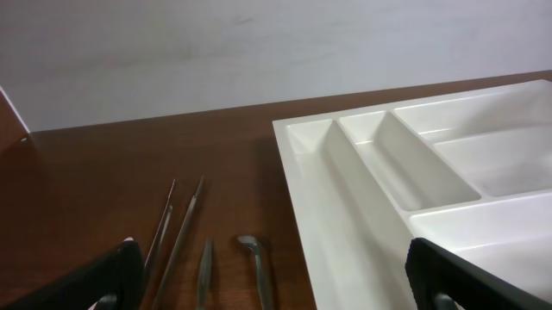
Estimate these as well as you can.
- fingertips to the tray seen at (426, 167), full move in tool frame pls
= 18.0 centimetres right; 8.8 centimetres down; 22.4 centimetres forward.
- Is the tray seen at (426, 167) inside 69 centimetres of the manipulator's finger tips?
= Yes.
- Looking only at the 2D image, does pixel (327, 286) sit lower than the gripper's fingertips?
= Yes.
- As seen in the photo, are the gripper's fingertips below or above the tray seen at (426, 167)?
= Below.
